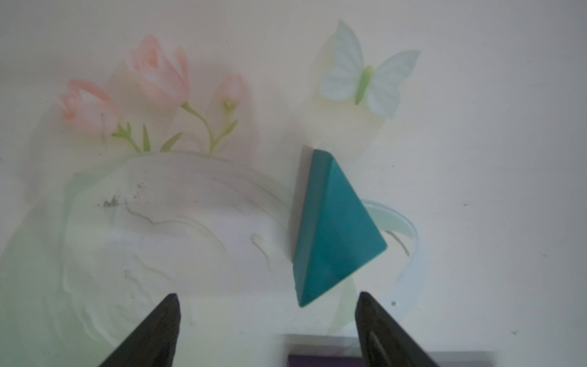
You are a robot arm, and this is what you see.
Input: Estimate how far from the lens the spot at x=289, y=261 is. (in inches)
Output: 5.0 in
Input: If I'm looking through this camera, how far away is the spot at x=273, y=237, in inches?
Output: 4.8 in
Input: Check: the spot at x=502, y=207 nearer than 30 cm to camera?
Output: Yes
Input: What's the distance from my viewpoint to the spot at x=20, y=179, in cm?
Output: 10.2 cm
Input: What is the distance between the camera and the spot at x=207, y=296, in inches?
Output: 4.9 in
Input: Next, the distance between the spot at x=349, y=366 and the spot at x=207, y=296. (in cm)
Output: 8.5 cm
